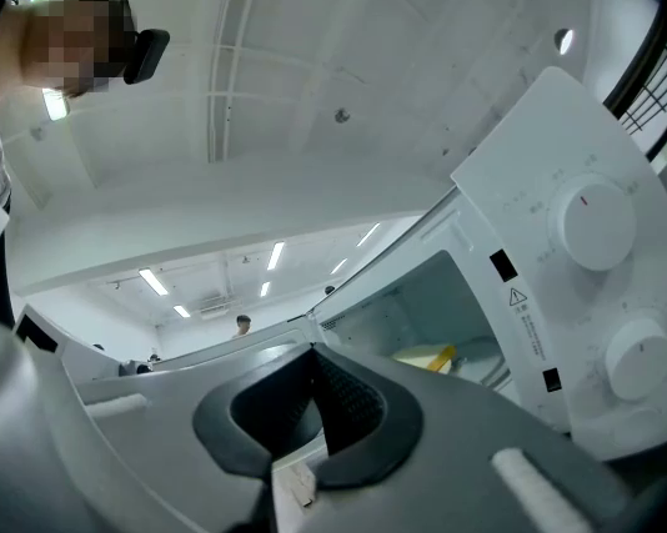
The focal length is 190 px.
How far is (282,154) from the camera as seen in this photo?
8.210 feet

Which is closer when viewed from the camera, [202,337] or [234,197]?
[234,197]

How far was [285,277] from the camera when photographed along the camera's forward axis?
518.6cm

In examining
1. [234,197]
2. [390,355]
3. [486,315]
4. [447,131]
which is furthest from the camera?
[447,131]

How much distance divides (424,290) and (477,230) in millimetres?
349

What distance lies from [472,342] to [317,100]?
2.955 meters

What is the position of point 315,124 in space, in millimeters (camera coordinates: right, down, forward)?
(-232, -2058, 2299)

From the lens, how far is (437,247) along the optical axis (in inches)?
5.99

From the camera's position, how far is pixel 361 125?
2.571 metres

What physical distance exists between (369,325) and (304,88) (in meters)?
2.776

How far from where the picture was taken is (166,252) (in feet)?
4.770

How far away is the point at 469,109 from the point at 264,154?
4087mm

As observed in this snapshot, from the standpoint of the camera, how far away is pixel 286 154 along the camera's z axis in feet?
8.312

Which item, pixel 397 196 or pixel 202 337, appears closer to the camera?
pixel 397 196

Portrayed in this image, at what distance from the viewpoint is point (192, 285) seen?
143.16 inches

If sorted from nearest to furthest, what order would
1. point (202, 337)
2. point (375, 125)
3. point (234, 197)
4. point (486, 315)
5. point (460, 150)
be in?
point (486, 315) → point (234, 197) → point (375, 125) → point (460, 150) → point (202, 337)

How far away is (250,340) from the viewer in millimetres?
304

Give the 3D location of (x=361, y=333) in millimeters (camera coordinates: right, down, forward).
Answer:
(63, 150, 411)

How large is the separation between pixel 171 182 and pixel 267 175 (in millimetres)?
1227

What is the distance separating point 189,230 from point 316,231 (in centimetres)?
152.1

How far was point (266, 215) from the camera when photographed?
2060 mm

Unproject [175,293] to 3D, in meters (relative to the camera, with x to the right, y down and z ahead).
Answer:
(-3.679, 0.712, 3.583)
